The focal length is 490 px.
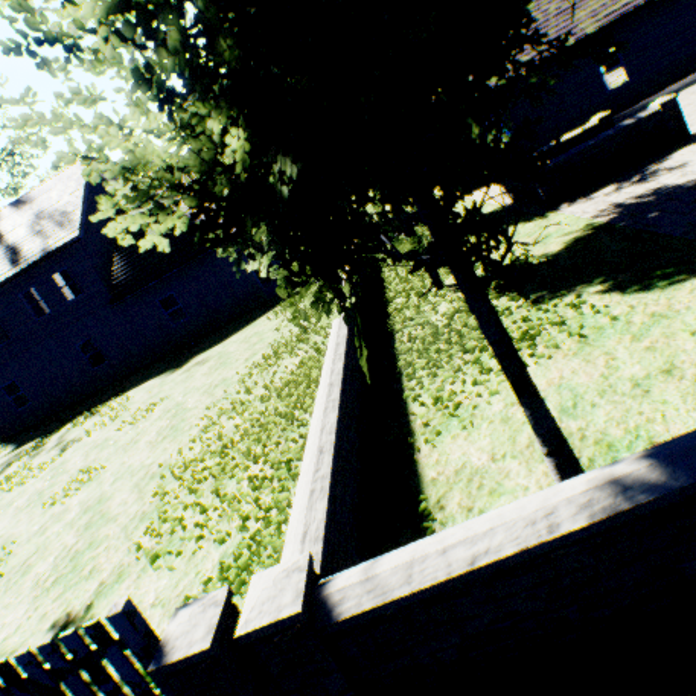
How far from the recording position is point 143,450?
1112 cm

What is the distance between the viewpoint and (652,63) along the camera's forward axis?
62.7ft

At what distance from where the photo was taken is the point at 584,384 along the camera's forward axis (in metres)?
5.16

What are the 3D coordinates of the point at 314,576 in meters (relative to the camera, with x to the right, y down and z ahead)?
(-0.23, 1.46, 3.35)

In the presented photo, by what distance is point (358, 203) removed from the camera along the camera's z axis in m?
3.52

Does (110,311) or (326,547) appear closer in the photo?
(326,547)

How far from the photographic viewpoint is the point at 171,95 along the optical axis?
1761 millimetres

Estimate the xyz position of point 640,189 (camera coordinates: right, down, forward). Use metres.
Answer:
(5.88, -3.23, 9.72)

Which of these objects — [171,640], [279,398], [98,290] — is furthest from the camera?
[98,290]

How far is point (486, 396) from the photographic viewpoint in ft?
19.3

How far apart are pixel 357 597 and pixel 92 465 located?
443 inches

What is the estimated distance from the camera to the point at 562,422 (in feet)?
15.8

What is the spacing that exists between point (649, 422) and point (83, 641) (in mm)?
4541

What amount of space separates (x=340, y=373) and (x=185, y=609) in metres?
3.65

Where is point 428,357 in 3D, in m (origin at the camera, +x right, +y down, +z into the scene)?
(1.22, 0.10, 7.55)

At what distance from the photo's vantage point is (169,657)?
3.16 meters

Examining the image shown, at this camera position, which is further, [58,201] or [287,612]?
[58,201]

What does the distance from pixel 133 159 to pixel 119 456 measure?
10851mm

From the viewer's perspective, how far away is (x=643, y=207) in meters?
8.73

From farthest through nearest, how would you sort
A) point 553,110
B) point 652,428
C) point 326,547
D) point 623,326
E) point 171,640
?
point 553,110 > point 623,326 > point 652,428 > point 326,547 > point 171,640

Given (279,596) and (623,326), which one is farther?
(623,326)

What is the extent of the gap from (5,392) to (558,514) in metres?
29.5

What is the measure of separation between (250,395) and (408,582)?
8137mm
